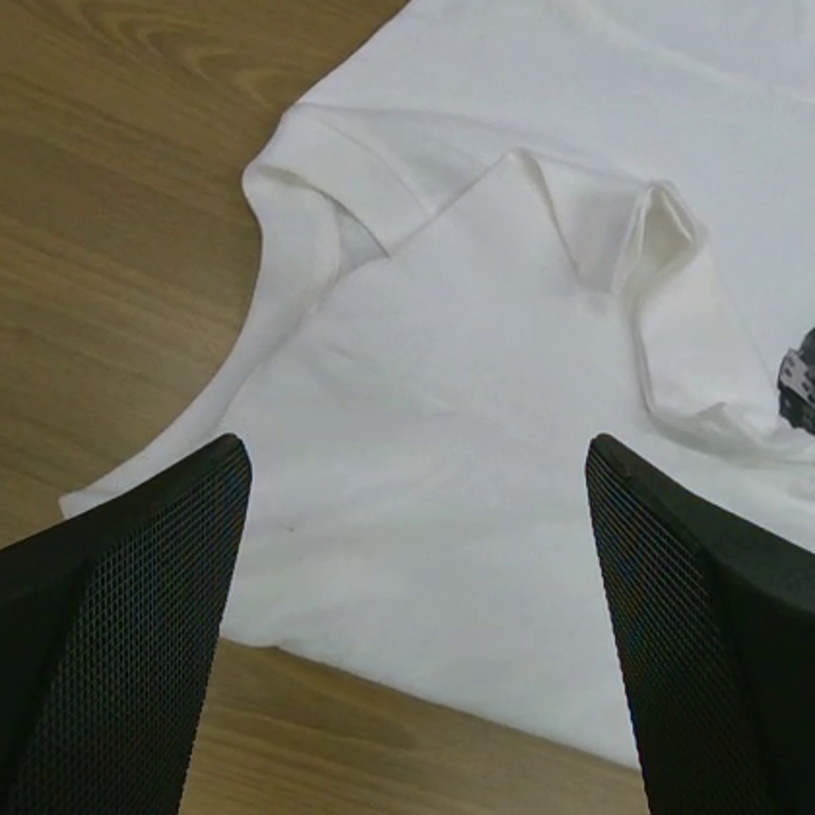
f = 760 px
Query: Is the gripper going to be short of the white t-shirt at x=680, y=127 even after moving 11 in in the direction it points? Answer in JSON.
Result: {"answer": false}
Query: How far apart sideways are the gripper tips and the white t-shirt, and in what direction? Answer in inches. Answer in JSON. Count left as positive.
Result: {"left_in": -4.3}
